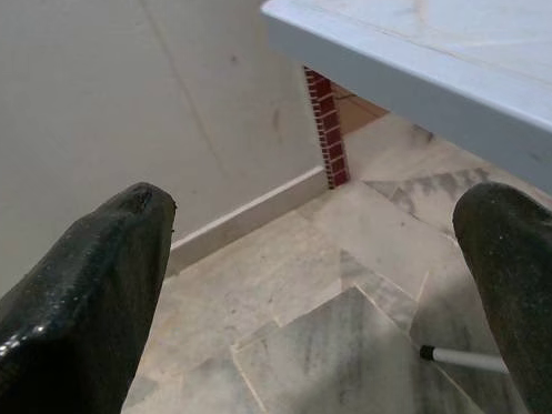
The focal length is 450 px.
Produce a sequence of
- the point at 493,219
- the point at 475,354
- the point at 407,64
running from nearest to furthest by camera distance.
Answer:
the point at 493,219
the point at 407,64
the point at 475,354

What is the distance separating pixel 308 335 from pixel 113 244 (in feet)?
3.132

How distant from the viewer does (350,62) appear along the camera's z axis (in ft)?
1.126

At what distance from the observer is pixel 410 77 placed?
0.289m

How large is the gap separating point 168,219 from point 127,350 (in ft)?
0.100

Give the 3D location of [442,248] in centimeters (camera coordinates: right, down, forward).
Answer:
(38.5, 9.4, 104.8)

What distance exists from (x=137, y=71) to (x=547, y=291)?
0.943 m

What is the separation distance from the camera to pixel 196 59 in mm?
943

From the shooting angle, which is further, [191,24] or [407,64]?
[191,24]

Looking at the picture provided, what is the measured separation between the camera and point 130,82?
0.911 m

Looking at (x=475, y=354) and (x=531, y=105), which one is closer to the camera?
(x=531, y=105)

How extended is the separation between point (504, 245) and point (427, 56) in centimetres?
24.4

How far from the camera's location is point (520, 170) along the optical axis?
0.800 ft

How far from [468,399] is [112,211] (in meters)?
0.914

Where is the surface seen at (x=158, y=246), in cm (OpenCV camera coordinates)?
(-2.4, 0.8, 9.2)

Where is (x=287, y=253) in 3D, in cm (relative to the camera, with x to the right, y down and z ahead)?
(2.7, 11.6, 115.7)

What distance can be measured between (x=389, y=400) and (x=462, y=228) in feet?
2.823

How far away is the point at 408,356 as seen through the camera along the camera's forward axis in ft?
2.967

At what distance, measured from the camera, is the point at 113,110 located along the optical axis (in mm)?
924

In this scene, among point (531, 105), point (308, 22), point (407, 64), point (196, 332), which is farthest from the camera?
point (196, 332)

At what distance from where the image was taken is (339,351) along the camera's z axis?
3.097ft

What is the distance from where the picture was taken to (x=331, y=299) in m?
1.030

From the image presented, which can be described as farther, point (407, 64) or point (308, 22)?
point (308, 22)
